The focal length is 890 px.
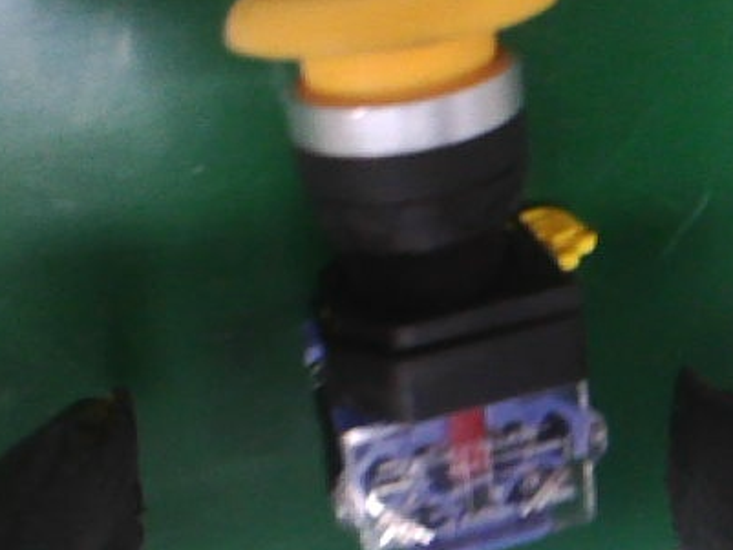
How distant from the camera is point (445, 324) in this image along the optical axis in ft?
0.35

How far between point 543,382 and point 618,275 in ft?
0.12

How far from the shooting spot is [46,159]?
121mm

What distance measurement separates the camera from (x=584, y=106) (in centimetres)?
12.9

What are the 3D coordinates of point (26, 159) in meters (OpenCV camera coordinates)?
(-0.045, -0.015, 0.121)

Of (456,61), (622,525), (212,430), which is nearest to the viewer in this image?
(456,61)

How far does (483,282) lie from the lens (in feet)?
0.36

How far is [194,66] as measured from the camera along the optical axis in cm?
11.9

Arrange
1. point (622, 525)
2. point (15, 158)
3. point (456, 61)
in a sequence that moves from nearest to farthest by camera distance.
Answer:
point (456, 61) < point (15, 158) < point (622, 525)

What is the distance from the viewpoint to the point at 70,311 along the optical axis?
0.13 m

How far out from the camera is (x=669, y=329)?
0.484 feet

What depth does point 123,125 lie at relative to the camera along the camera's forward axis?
12.1cm

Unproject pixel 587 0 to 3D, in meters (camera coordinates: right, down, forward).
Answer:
(0.031, -0.038, 0.123)

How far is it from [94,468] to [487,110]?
2.30 inches

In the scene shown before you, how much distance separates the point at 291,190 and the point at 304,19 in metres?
0.04

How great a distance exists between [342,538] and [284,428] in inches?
0.96

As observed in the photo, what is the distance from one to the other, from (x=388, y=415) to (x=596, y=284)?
0.05m

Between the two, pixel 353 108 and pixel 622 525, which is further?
pixel 622 525

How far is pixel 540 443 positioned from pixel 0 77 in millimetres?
84

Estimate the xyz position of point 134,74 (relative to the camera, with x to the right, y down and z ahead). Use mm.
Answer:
(-30, -26, 118)

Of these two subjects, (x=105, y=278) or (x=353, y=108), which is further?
(x=105, y=278)

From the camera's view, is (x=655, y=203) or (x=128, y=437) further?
(x=655, y=203)

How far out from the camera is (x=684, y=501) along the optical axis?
108 mm
